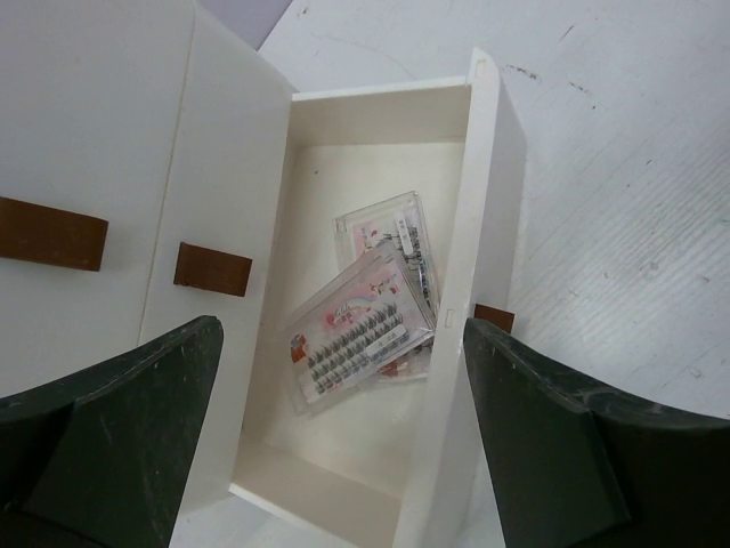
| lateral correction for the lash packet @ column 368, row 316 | Right. |
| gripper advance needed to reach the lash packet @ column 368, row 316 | 9 cm. |
